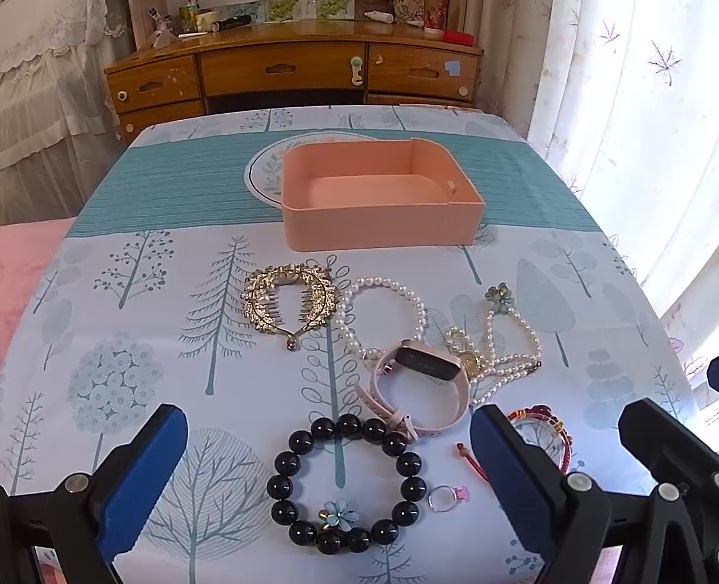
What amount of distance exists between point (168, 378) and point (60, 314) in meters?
0.154

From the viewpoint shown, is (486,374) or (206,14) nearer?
(486,374)

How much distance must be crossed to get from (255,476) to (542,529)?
0.576 ft

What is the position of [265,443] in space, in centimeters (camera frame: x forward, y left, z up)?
(20.5, 5.7, -9.5)

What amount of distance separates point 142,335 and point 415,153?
34.0 centimetres

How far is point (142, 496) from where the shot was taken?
6.8 cm

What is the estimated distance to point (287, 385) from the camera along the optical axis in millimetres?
233

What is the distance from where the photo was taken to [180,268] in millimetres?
300

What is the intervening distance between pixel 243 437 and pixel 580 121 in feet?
2.415

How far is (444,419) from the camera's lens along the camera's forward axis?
223 mm

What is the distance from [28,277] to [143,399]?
0.504 metres

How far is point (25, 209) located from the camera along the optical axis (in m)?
0.984

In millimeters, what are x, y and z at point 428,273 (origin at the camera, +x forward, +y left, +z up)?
(309, -60, 16)

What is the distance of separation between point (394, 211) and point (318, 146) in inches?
5.46

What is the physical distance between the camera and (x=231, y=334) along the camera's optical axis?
0.257 meters

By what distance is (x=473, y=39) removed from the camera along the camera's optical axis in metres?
0.845

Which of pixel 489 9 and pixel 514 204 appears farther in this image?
pixel 489 9

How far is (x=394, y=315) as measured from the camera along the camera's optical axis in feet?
0.908

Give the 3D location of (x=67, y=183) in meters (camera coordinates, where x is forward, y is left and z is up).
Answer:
(0.968, 1.073, 0.416)

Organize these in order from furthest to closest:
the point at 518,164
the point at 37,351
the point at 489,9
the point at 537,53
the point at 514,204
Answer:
the point at 489,9 → the point at 537,53 → the point at 518,164 → the point at 514,204 → the point at 37,351

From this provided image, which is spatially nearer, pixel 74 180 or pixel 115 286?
pixel 115 286

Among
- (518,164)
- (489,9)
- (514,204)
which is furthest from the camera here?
(489,9)

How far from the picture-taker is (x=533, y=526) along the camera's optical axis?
65mm
